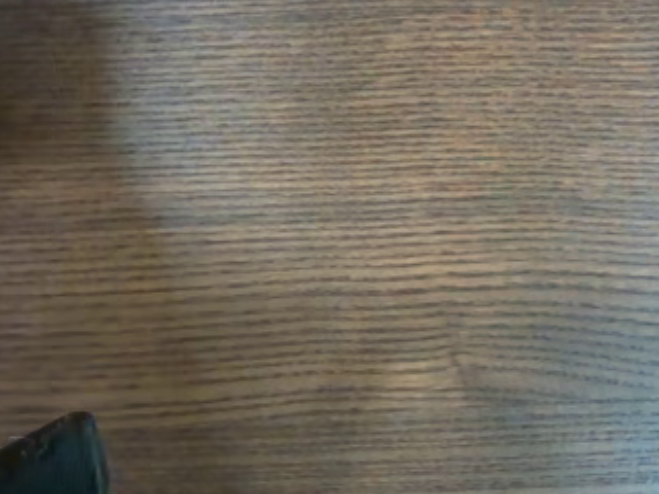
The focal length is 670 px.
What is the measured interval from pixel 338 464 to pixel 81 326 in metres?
0.074

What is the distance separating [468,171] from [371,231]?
29 millimetres

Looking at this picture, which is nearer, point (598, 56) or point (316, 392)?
point (598, 56)

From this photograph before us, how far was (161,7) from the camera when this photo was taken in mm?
169

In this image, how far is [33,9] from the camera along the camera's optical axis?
17.3cm

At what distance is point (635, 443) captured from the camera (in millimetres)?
168

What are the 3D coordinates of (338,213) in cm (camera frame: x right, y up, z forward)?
(0.3, 0.9, 17.0)

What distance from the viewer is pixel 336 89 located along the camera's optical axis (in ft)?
0.544

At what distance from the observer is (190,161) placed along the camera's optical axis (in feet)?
0.567

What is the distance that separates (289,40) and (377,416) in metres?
0.098

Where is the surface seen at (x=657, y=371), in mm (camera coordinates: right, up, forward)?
(86, -33, 165)

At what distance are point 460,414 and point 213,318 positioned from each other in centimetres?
6.8

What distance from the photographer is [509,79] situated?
160mm

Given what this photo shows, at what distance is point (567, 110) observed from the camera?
0.159 m

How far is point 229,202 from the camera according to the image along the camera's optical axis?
173 mm

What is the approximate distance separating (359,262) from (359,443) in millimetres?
47

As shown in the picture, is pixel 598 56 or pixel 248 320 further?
pixel 248 320

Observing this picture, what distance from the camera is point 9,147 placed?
0.178 metres

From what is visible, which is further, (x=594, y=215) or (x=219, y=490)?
(x=219, y=490)

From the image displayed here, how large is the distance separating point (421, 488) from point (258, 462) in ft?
0.140

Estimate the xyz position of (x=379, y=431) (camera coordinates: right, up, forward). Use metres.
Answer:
(0.014, -0.047, 0.176)
